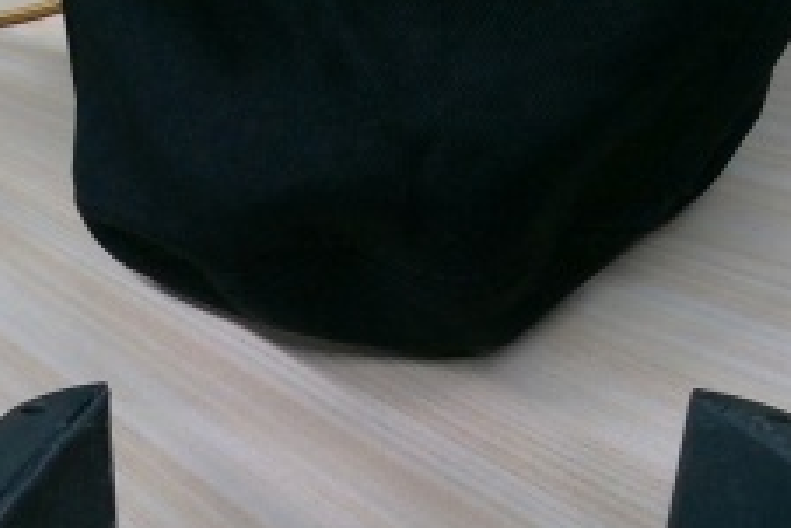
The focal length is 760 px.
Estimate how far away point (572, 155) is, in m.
0.138
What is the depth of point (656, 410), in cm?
15.4
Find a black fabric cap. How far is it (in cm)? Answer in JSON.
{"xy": [393, 131], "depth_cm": 13.5}
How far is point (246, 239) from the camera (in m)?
0.158
